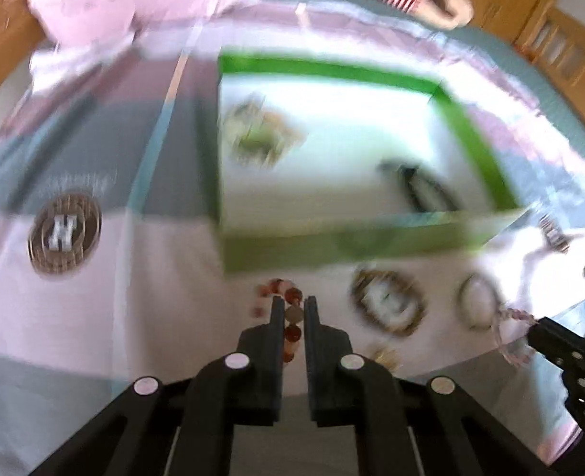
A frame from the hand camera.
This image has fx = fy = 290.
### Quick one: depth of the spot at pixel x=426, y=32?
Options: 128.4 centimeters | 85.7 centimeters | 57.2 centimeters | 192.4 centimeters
57.2 centimeters

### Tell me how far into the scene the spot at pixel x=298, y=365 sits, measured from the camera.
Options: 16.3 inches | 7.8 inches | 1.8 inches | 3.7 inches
7.8 inches

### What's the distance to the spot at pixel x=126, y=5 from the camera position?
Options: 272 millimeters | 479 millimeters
272 millimeters

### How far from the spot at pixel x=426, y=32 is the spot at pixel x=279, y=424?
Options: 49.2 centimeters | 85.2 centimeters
85.2 centimeters

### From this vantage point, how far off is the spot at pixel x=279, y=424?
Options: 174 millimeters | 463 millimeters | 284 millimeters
174 millimeters

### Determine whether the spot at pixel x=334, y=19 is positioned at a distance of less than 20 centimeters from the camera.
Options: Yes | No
No

